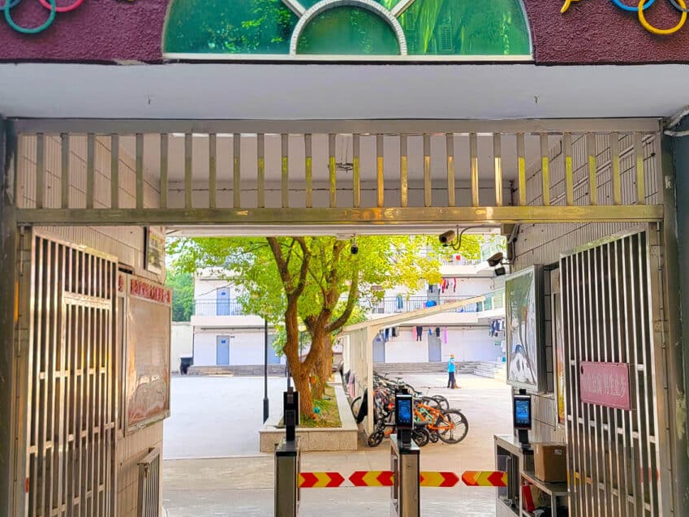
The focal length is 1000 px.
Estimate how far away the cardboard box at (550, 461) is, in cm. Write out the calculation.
Edge pixels: (549, 443), (549, 483)
True span ≈ 33.7 cm
Span in pixels = 483 - 443 = 40 px
Distance from the camera = focal length * true span / span in pixels = 1000 * 33.7 / 40 = 842.5 cm
